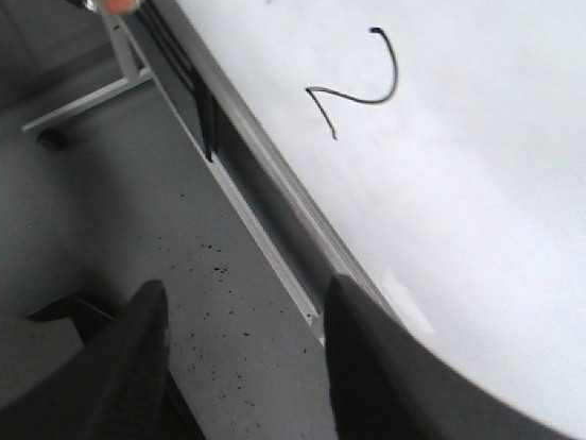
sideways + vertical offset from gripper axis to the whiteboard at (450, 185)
110 mm right; 34 mm down
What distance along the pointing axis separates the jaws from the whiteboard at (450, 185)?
162 mm
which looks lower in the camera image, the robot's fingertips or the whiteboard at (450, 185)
the robot's fingertips
